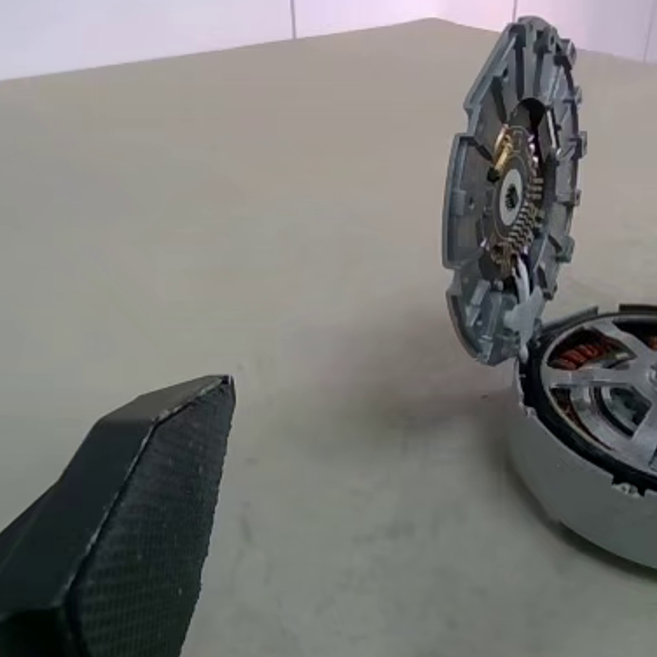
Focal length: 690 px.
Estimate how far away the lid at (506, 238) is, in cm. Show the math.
True size: about 7.7 cm
Endpoints: (491, 364), (533, 17)
Size in pixels = sqrt((533 - 491)^2 + (364 - 17)^2) = 350 px
Distance = focal length * true size / size in pixels = 690 * 7.7 / 350 = 15.2 cm
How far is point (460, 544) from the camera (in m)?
0.163
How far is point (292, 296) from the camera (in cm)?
25.7
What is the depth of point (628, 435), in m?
0.159
